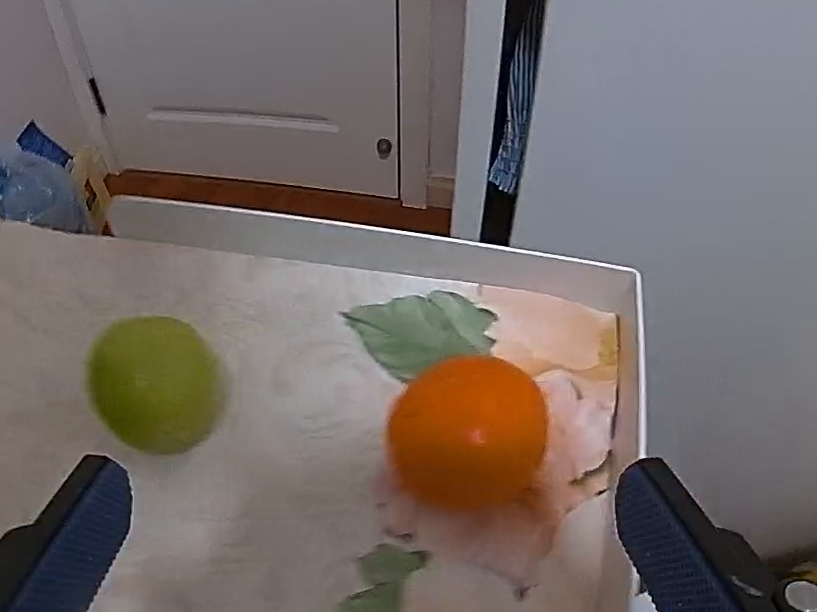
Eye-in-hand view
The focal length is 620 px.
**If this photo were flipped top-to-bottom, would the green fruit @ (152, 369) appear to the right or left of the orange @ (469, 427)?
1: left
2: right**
1

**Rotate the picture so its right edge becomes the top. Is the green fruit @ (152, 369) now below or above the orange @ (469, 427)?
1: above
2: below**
2

